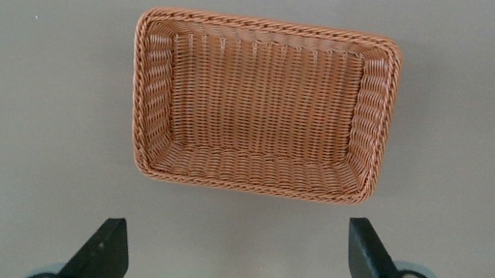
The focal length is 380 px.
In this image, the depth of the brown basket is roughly 21.9 inches.
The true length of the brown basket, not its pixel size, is 13.4 inches.
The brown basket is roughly 9.4 inches across.
